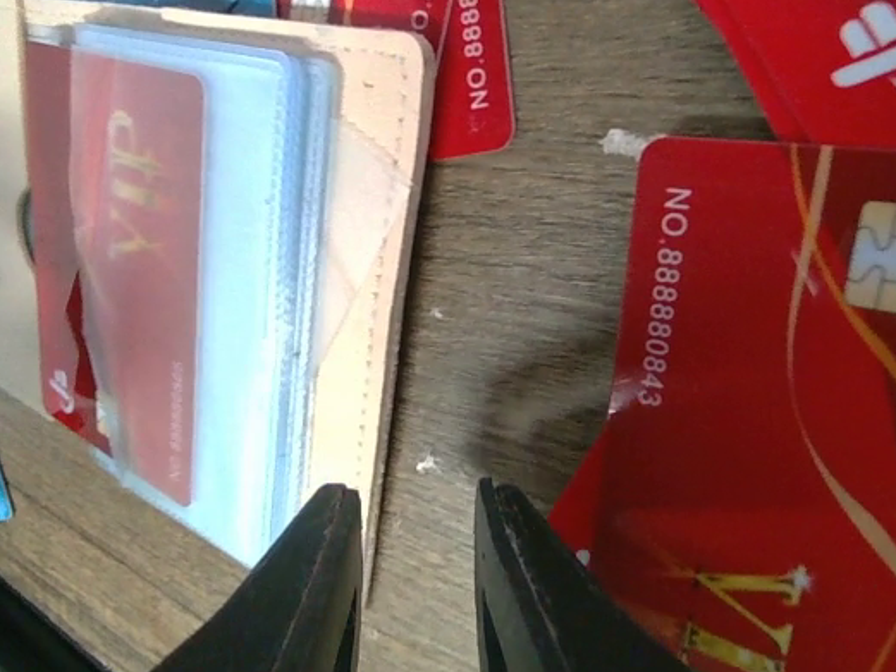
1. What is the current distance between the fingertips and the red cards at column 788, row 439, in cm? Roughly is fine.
5 cm
